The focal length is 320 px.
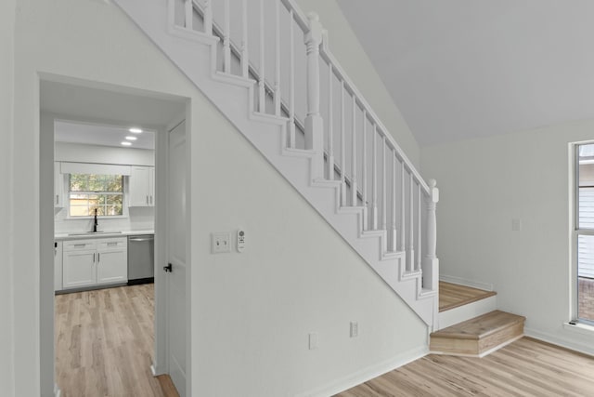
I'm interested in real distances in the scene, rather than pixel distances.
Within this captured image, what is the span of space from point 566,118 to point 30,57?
406cm

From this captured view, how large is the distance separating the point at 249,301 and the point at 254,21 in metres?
2.45

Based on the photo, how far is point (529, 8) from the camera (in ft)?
8.38

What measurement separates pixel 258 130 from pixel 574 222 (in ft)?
10.4

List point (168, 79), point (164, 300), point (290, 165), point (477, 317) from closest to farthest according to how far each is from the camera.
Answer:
point (168, 79), point (290, 165), point (164, 300), point (477, 317)

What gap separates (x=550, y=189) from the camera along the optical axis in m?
3.19

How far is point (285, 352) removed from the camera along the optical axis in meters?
2.13

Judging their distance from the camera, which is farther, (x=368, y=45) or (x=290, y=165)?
(x=368, y=45)

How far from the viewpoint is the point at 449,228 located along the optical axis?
161 inches

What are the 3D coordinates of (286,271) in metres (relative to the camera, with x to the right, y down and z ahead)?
(-0.07, 0.48, 2.14)

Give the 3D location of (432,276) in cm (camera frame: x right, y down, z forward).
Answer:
(127, 73, 302)

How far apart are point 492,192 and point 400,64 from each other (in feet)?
5.80

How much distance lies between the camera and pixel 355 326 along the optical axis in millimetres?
2463

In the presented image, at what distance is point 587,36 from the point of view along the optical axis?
2.47 metres

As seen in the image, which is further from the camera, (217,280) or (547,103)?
(547,103)

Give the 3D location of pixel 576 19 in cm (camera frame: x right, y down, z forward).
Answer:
(209, -134, 243)

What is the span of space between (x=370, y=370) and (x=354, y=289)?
2.25ft

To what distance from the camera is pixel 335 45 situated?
364 cm

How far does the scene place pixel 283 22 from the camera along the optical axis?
10.5 feet

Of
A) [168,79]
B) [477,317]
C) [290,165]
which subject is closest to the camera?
[168,79]

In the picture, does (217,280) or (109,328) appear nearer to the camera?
(217,280)

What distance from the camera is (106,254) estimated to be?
523 cm

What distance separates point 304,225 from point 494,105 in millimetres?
2548
